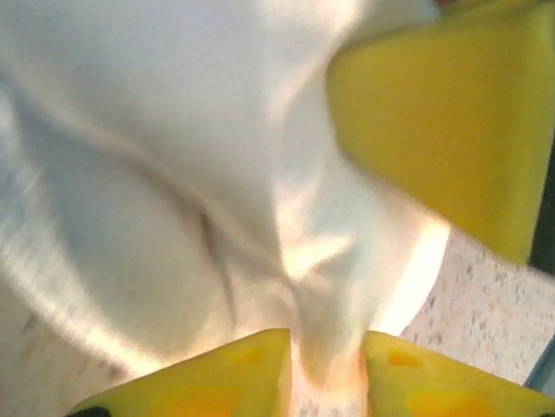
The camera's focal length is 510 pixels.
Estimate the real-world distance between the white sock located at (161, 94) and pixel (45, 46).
1.7 centimeters

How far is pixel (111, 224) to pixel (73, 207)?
0.7 centimeters

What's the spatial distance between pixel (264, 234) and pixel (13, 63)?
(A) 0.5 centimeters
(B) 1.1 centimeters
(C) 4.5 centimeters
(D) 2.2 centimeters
C

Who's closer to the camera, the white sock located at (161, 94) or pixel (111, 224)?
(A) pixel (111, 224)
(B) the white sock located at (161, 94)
B

